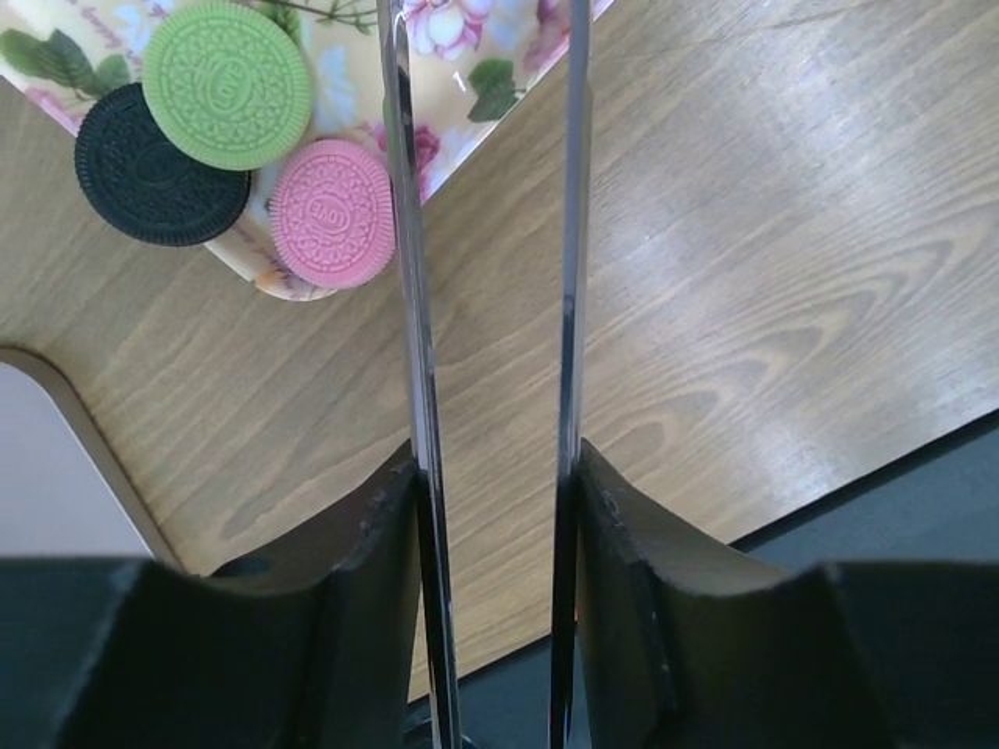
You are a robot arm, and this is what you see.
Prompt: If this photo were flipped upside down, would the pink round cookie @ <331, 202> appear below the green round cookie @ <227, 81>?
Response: no

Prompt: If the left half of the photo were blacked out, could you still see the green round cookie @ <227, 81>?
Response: no

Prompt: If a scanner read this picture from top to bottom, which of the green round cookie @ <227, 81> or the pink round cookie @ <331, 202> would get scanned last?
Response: the pink round cookie

